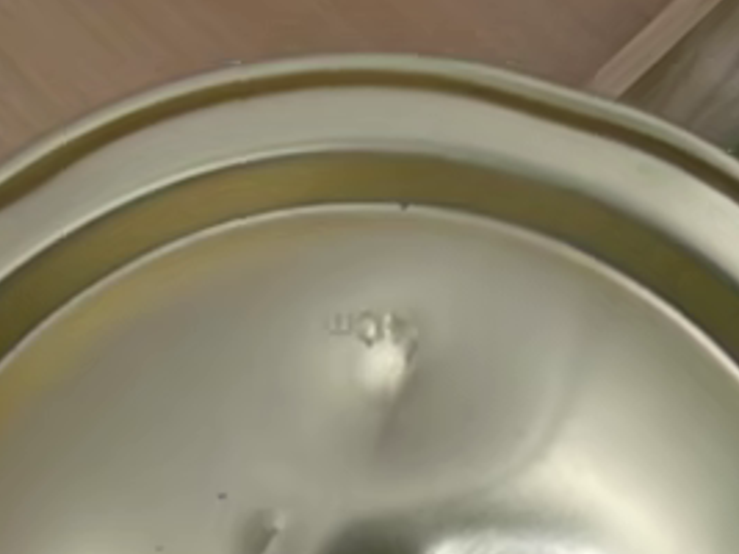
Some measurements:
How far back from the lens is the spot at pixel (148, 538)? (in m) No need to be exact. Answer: 0.15 m
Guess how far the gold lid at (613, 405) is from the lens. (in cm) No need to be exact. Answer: 14 cm
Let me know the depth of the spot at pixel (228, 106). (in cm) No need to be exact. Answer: 15 cm
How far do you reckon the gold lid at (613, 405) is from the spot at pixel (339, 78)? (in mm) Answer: 57 mm
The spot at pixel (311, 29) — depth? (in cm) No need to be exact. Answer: 29 cm
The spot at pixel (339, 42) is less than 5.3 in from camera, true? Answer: no
